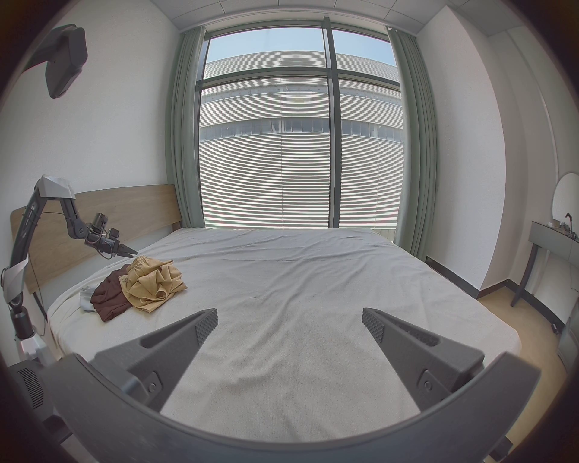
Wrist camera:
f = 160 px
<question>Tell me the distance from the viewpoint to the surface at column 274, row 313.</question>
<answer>Estimated at 18.2 in.</answer>
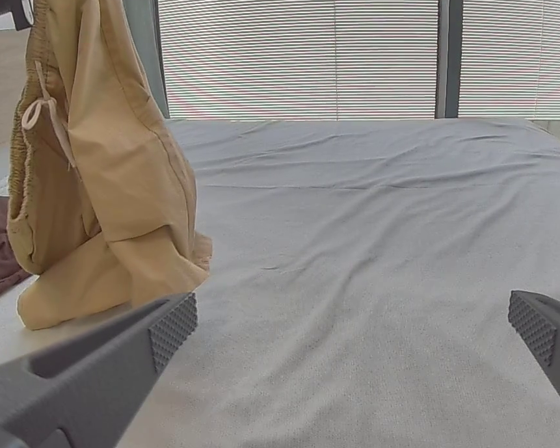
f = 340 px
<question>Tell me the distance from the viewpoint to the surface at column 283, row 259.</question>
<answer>Estimated at 24.1 in.</answer>
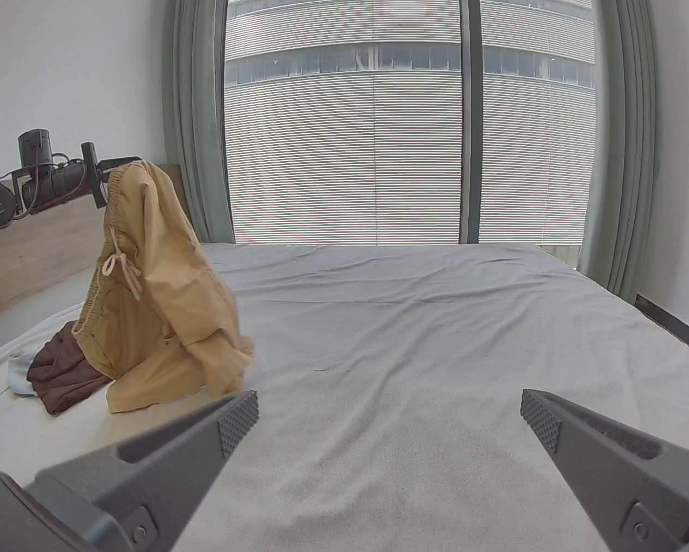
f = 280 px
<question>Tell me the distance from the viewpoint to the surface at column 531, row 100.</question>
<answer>Estimated at 43.9 in.</answer>
